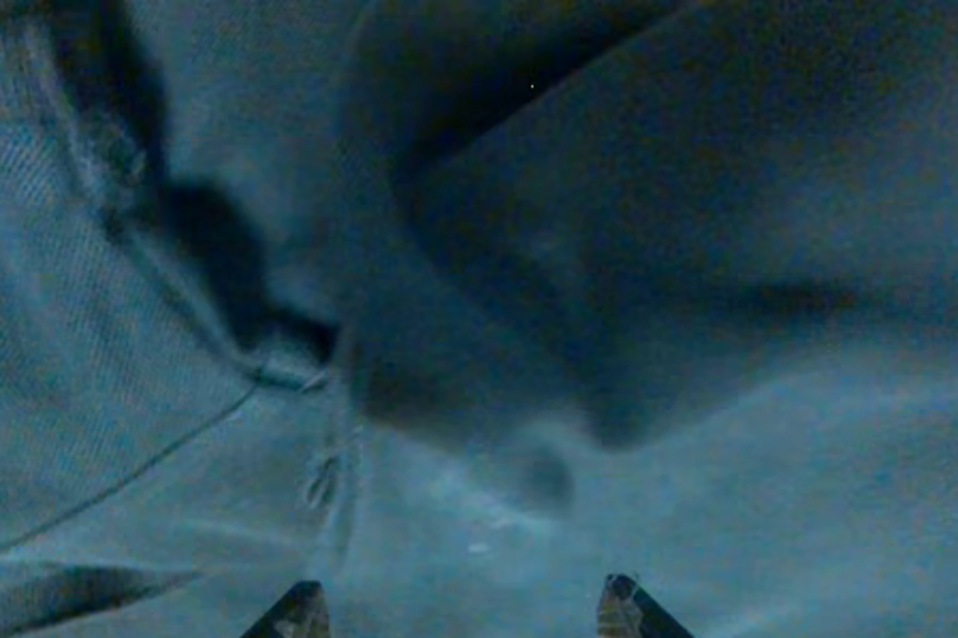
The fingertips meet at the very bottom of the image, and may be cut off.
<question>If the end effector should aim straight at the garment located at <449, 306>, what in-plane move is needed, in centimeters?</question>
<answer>left by 0.2 cm, up by 2.8 cm</answer>
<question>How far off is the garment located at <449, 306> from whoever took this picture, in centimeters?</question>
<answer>13.7 cm</answer>
